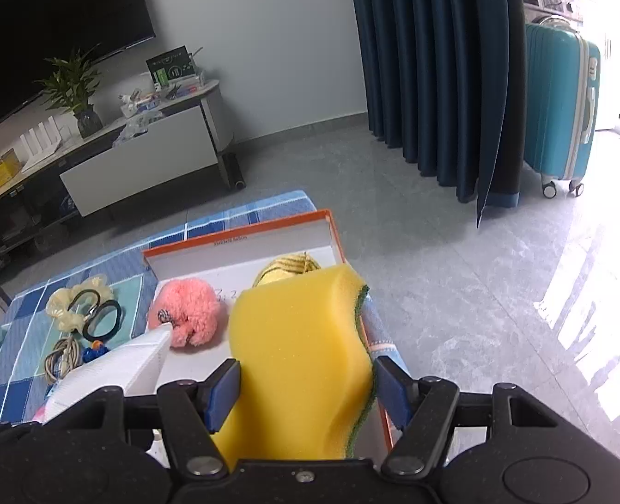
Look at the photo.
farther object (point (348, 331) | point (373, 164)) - point (373, 164)
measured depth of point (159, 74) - 1.26m
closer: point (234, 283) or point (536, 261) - point (234, 283)
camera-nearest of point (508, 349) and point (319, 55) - point (508, 349)
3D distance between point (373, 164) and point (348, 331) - 1.36m
